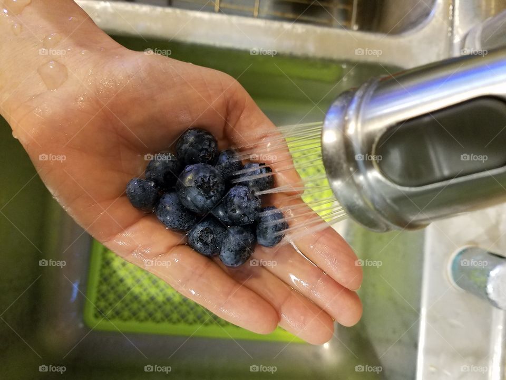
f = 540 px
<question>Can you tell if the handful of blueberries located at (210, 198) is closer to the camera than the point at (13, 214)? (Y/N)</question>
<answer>Y</answer>
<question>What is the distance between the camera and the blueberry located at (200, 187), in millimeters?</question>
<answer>Somewhere near 208 mm.</answer>
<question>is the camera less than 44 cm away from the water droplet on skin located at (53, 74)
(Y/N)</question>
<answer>Y</answer>
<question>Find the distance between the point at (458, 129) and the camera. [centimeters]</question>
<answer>14.5 cm from the camera.</answer>
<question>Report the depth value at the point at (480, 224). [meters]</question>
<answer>It's about 0.260 m away.</answer>
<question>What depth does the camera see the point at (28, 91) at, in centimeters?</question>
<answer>22.0 cm from the camera.</answer>
